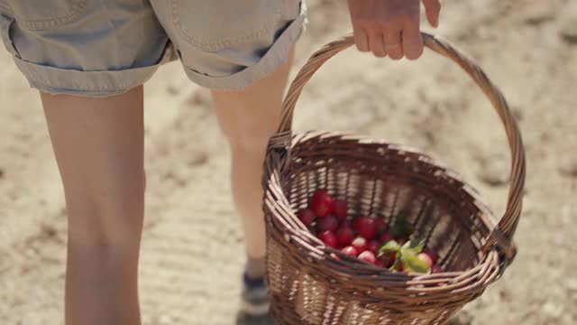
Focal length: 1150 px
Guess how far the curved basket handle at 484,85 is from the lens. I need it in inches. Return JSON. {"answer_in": 58.3}
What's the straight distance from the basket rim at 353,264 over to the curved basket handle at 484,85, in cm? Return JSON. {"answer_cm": 28.9}
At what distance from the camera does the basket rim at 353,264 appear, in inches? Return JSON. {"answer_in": 56.2}
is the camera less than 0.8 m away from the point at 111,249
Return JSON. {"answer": false}
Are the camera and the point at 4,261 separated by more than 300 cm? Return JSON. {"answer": false}
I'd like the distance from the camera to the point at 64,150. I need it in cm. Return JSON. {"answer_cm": 135.1}
